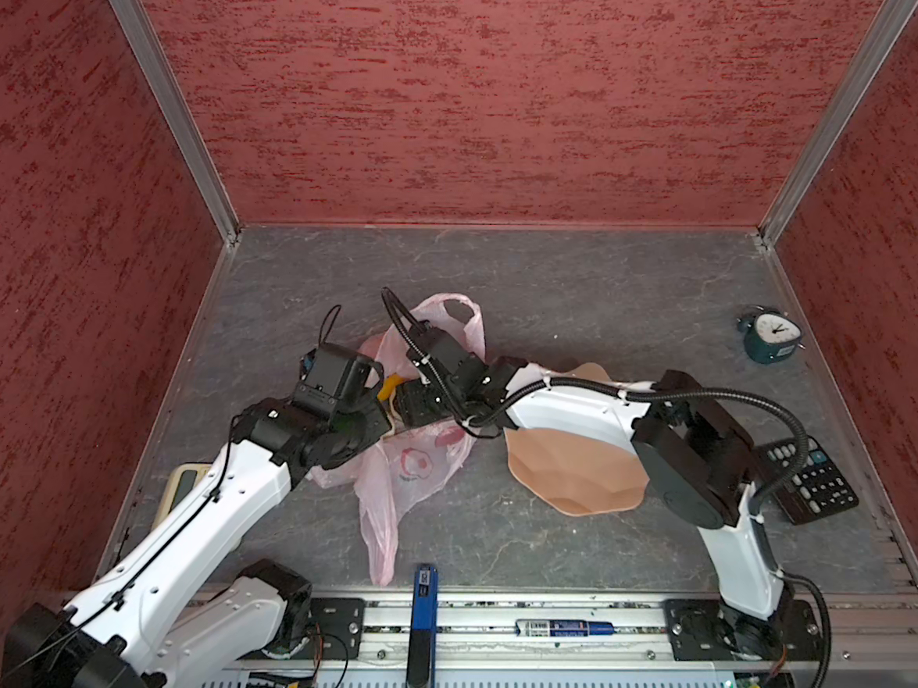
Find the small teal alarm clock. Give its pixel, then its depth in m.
(771, 336), 1.017 m
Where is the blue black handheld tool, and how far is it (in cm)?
(419, 686), 67.1 cm
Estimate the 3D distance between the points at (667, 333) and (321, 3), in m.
0.832
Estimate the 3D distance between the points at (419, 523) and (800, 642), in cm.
53.5
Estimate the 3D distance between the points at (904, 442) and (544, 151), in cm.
77.3
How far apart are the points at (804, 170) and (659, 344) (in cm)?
46.8
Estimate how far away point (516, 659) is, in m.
0.740
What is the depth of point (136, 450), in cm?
94.6
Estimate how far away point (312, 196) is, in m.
1.214
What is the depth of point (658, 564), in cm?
81.5
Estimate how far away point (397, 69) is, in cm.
97.9
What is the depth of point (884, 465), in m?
0.940
